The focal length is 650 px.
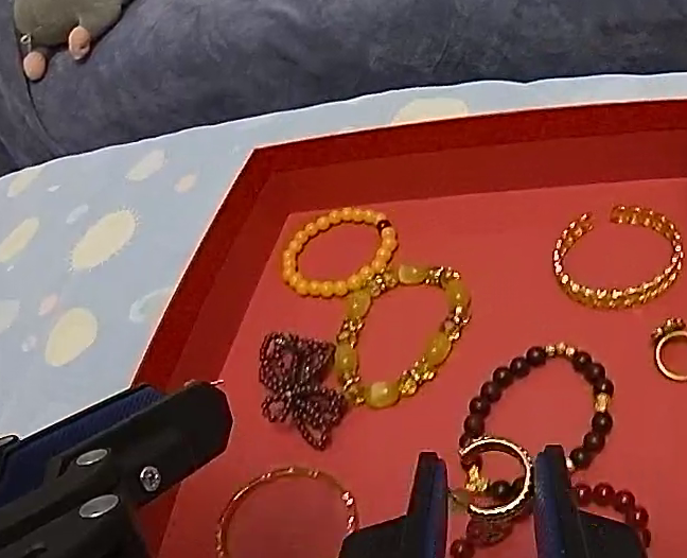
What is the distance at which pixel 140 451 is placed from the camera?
0.129 meters

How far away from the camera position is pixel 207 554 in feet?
0.832

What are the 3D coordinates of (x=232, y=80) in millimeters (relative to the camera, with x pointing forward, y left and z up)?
(940, 173, 292)

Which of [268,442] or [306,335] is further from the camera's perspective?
[306,335]

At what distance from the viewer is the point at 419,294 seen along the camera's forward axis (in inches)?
12.12

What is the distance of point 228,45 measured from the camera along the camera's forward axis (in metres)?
0.921

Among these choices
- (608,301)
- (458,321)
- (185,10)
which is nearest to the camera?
(608,301)

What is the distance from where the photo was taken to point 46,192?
0.582 m

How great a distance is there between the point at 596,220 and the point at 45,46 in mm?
1143

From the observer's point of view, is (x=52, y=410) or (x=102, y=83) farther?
(x=102, y=83)

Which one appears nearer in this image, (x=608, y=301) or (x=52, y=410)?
(x=608, y=301)

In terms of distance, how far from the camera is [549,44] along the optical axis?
0.753 meters

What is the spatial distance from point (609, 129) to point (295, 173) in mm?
171

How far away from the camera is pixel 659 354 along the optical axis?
235 millimetres

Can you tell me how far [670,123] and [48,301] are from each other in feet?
1.350

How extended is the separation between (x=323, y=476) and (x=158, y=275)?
201mm

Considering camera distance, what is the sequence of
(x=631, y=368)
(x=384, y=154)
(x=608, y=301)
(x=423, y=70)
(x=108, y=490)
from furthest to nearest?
(x=423, y=70) > (x=384, y=154) > (x=608, y=301) > (x=631, y=368) > (x=108, y=490)

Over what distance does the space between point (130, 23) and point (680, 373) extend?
107.4 centimetres

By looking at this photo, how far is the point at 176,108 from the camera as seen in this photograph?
100.0 cm

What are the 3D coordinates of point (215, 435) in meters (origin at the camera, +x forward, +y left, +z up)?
(0.155, 0.032, -0.037)

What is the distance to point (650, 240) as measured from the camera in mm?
276

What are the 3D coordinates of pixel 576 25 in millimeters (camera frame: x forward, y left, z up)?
(727, -271, 315)

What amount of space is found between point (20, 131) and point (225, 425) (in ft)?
3.934
